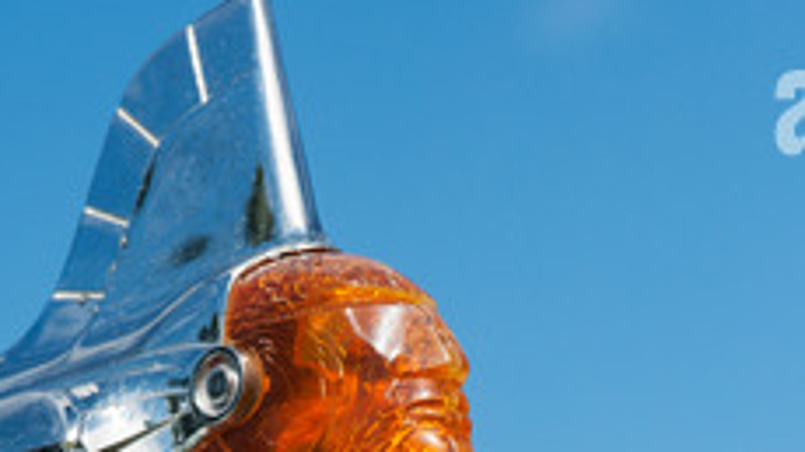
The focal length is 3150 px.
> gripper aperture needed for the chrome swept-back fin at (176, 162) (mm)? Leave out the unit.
43
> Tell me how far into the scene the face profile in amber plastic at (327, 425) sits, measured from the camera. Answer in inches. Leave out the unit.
21.4
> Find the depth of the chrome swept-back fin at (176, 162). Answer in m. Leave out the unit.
0.581
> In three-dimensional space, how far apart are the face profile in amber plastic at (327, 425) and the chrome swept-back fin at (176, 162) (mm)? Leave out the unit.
69
